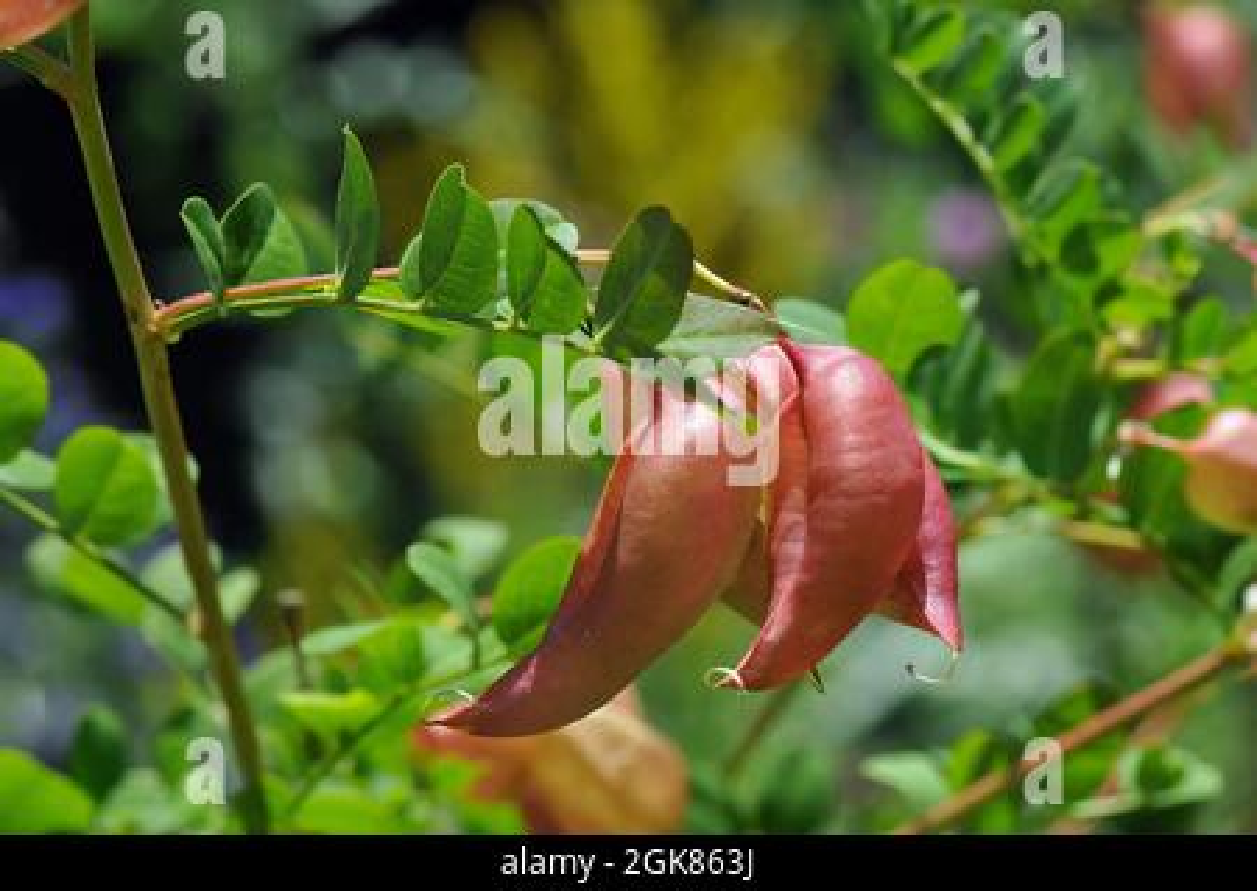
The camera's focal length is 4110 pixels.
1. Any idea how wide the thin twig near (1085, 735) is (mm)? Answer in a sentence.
Edge to edge, the thin twig near (1085, 735) spans 3 millimetres.
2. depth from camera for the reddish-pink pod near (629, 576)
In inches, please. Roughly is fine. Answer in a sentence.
In camera coordinates, the reddish-pink pod near (629, 576) has a depth of 18 inches.
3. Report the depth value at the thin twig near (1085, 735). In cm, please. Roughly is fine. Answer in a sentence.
The thin twig near (1085, 735) lies at roughly 61 centimetres from the camera.
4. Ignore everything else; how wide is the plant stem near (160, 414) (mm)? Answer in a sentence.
For the plant stem near (160, 414), the width is 3 millimetres.
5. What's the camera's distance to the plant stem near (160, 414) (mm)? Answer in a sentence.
Measured from the camera, the plant stem near (160, 414) is 491 millimetres away.
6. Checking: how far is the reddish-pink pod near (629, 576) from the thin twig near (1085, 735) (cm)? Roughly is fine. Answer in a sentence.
In the real scene, the reddish-pink pod near (629, 576) and the thin twig near (1085, 735) are separated by 16 centimetres, point to point.
